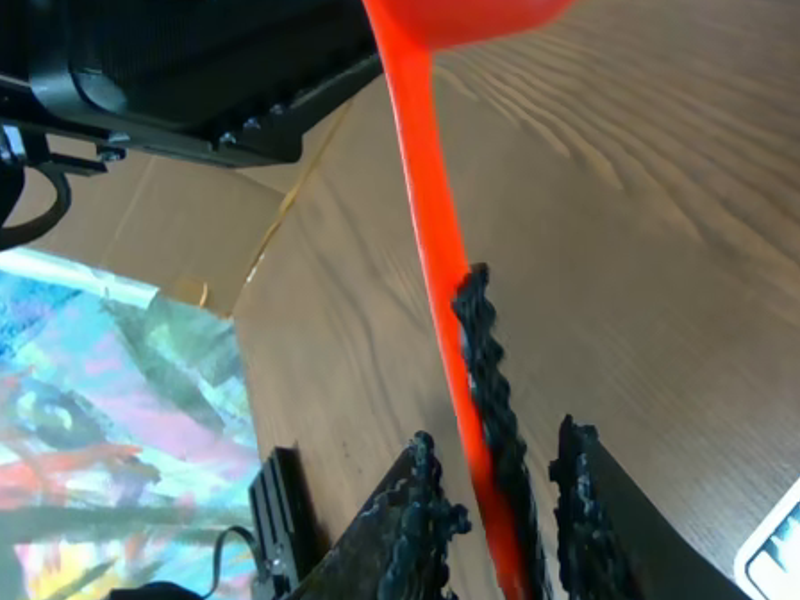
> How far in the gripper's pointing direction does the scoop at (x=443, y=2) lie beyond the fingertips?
2.4 cm
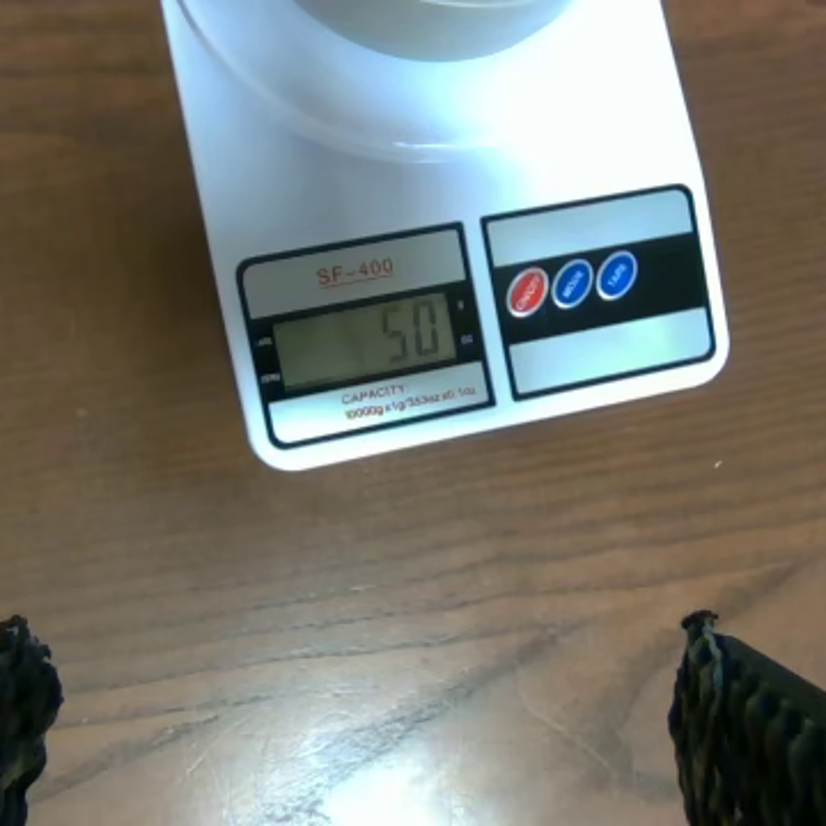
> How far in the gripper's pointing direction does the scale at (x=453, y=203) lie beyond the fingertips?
15.3 cm
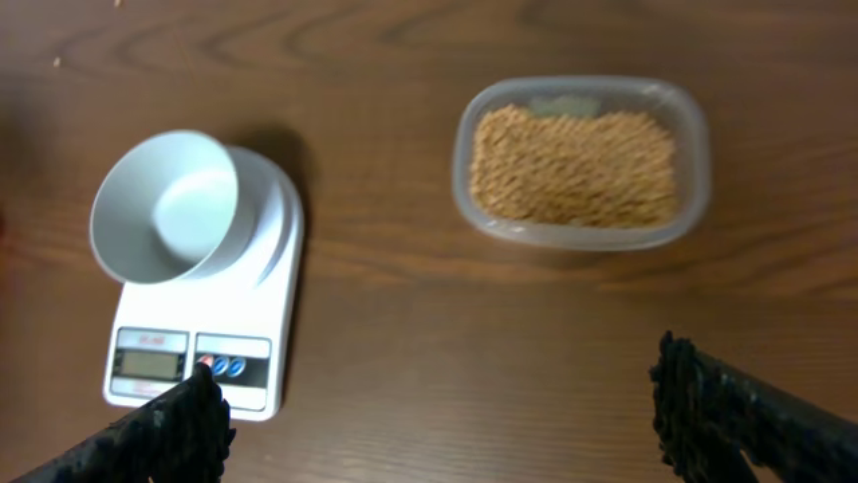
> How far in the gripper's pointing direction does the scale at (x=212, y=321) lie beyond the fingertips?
21.7 cm
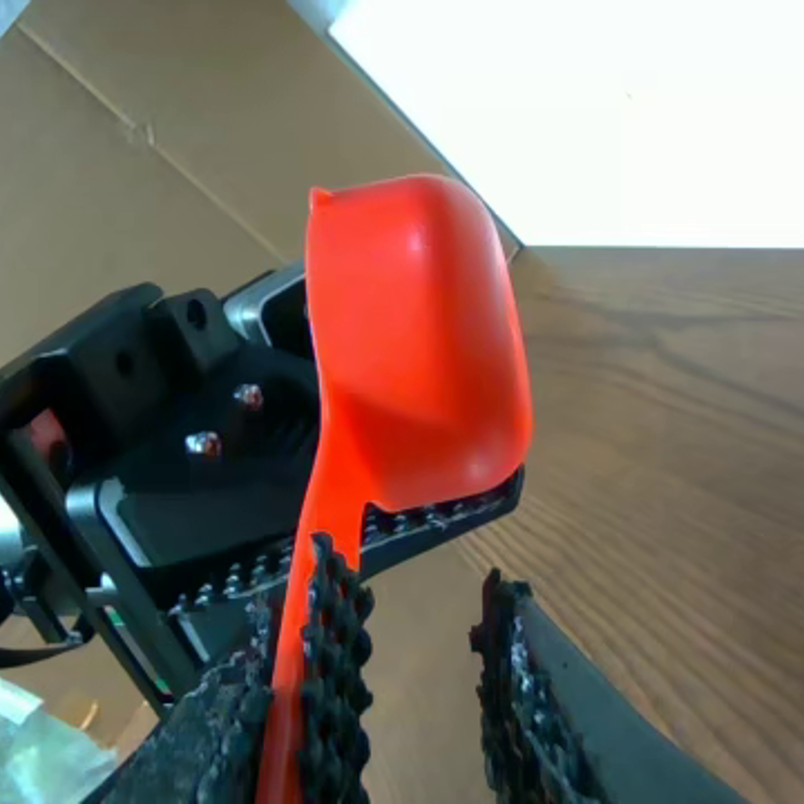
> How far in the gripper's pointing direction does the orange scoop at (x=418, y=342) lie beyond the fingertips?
4.1 cm
